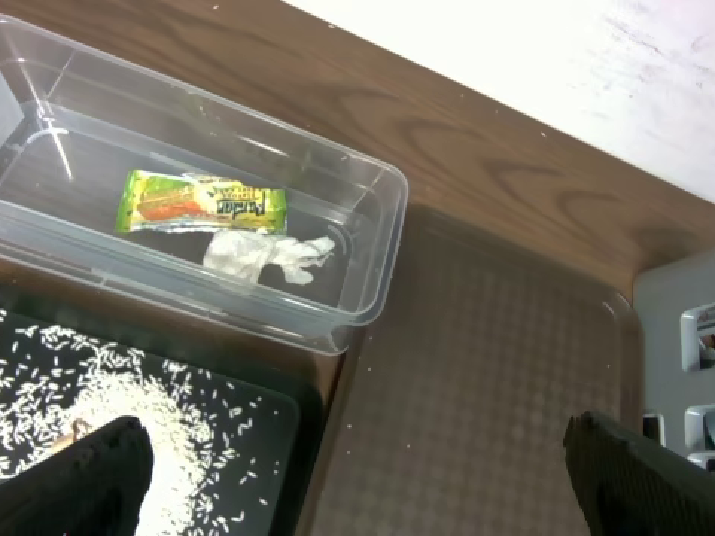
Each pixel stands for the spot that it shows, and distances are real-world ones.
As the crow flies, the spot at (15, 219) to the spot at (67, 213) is 4 in.
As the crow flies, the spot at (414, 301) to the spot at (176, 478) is 10 in.
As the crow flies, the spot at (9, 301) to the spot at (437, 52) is 19 in.
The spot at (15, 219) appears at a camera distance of 12 in.
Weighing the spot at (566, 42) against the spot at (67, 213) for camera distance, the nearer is the spot at (67, 213).
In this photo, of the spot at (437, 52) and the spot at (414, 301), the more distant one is the spot at (437, 52).
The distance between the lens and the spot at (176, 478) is 14 in.
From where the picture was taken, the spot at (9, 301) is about 14 in away.
